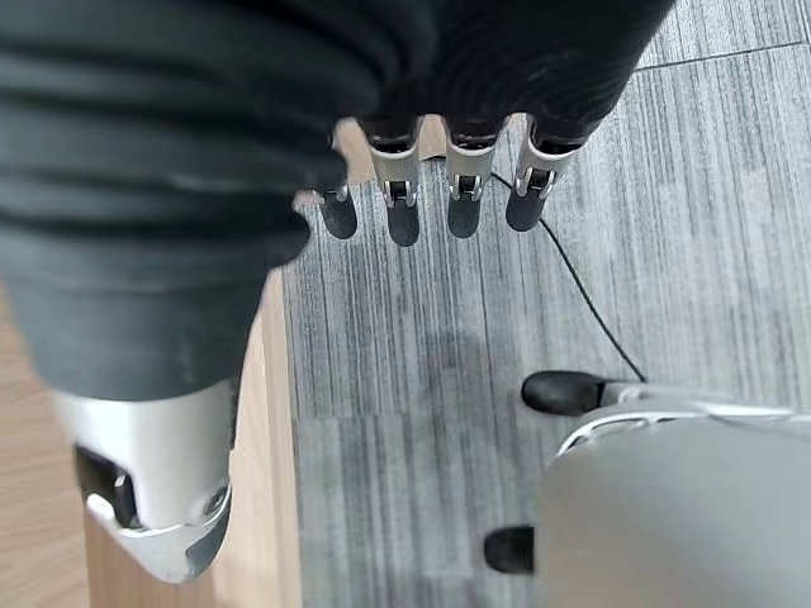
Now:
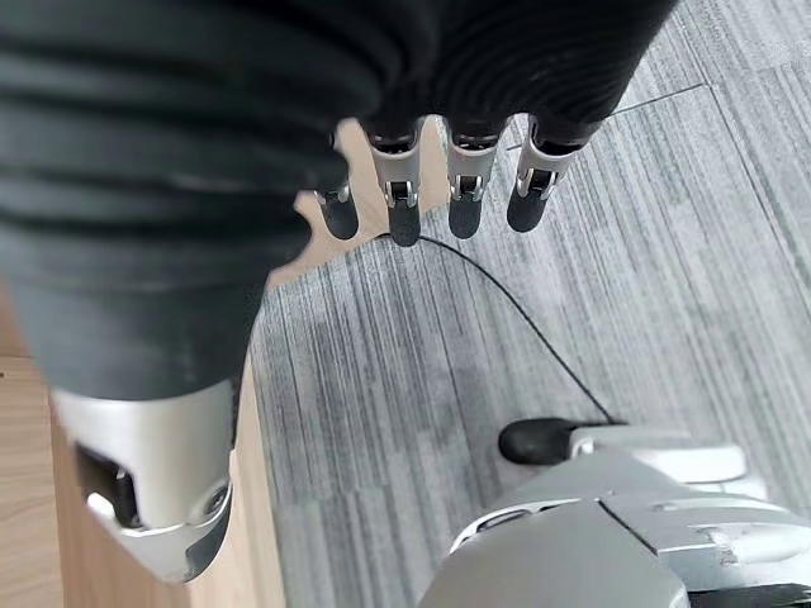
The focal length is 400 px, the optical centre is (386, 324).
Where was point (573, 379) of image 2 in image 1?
[608, 337]
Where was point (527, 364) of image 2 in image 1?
[564, 315]
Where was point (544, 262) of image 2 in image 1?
[600, 212]
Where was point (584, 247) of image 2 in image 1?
[646, 202]
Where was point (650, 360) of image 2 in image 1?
[689, 327]
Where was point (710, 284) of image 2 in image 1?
[766, 259]
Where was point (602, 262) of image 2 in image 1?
[661, 222]
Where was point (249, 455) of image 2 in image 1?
[275, 368]
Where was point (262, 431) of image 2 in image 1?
[288, 347]
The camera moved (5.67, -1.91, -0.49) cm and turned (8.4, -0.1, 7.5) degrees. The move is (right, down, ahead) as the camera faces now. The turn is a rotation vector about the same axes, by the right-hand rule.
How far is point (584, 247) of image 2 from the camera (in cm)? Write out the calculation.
Match in image 1: (646, 202)
Lens distortion: small
Without the rotation = (646, 202) rotated by (-8.4, 0.1, -7.5) degrees = (623, 232)
Parallax in x = 623 - 584 = 39 px
Pixels from centre = 623 - 386 = 237 px
Depth = (focal length * move right - pixels from centre * move ahead) / parallax = (400 * 5.67 - 237 * (-0.49)) / 39 = (2268 - (-116.13)) / 39 = 2384.13 / 39 = 61.1 cm
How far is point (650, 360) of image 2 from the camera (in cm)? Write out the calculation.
Match in image 1: (689, 327)
Lens distortion: small
Without the rotation = (689, 327) rotated by (-8.4, 0.1, -7.5) degrees = (693, 346)
Parallax in x = 693 - 650 = 43 px
Pixels from centre = 693 - 386 = 307 px
Depth = (focal length * move right - pixels from centre * move ahead) / parallax = (400 * 5.67 - 307 * (-0.49)) / 43 = (2268 - (-150.43)) / 43 = 2418.43 / 43 = 56.2 cm
